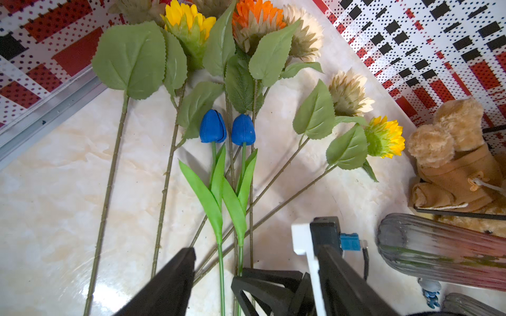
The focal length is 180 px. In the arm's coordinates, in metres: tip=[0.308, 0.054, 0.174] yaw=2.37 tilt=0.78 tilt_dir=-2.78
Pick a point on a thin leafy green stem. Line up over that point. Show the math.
Thin leafy green stem: pixel (273, 212)
Spot straight below the gripper: (210, 223)
Gap right in the image: about 0.098 m
Gap up in the image: about 0.009 m
Image right, in the arm's axes = (cos(yaw), sin(yaw)) = (cos(2.37), sin(2.37)) = (-0.717, 0.697)
Image up, in the arm's axes = (-sin(yaw), cos(yaw)) = (-0.697, -0.717)
Move = gap right * image right + gap up * image up = 0.098 * (-0.717, 0.697) + 0.009 * (-0.697, -0.717) = (-0.077, 0.062) m
New position = tip + move = (0.308, 0.054) + (-0.077, 0.062) = (0.231, 0.116) m
Length of the move = sqrt((-0.077)^2 + 0.062^2) = 0.099 m
Lined up to begin with (within 0.02 m)? 0.099 >= 0.02, so no
